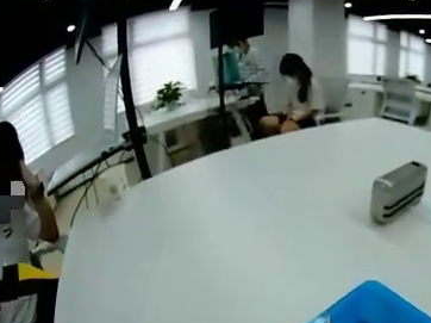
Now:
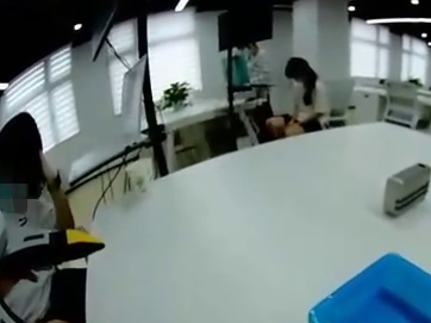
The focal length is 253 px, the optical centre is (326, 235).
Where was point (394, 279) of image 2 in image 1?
[376, 312]
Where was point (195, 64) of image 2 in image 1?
[189, 64]
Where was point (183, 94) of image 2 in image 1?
[177, 94]
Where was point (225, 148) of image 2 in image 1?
[219, 148]
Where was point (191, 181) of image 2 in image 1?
[170, 186]
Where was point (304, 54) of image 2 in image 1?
[299, 51]
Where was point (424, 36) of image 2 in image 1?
[422, 32]
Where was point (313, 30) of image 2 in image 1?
[309, 27]
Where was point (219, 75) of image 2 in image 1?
[211, 74]
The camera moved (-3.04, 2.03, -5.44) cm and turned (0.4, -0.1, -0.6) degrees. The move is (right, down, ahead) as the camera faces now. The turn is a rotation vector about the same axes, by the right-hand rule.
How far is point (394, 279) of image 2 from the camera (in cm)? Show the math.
In image 1: (376, 312)
Lens distortion: small
Corrected for the turn = (376, 312) rotated by (-0.4, 0.1, 0.6) degrees = (376, 314)
Parallax in y = 314 - 279 = 35 px
Pixels from centre = 314 - 235 = 79 px
Depth = (focal length * move down - pixels from centre * move ahead) / parallax = (253 * 2.03 - 79 * (-5.44)) / 35 = (513.59 - (-429.76)) / 35 = 943.35 / 35 = 27.0 cm
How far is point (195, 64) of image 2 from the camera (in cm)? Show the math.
In image 1: (189, 64)
Lens distortion: too large to triangulate
Depth ≈ 289.2 cm
